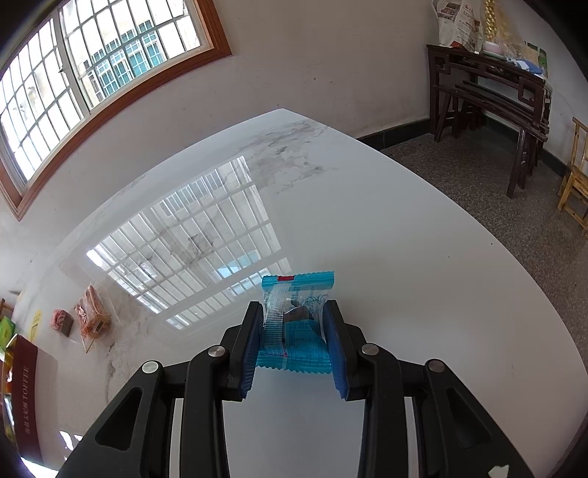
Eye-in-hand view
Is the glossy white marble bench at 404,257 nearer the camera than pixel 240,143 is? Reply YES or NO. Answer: YES.
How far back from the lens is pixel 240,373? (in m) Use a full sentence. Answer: Pixel 240,373 lies at roughly 0.067 meters from the camera.
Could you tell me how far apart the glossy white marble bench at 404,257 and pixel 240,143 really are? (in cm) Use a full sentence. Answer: The Euclidean distance from the glossy white marble bench at 404,257 to pixel 240,143 measures 33.3 centimeters.
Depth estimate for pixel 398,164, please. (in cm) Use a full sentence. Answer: The camera sees pixel 398,164 at a depth of 21.6 centimeters.
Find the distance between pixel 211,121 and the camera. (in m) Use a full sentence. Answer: The z-distance from the camera to pixel 211,121 is 0.898 meters.
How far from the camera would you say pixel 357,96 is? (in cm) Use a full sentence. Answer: Measured from the camera, pixel 357,96 is 108.7 centimeters away.
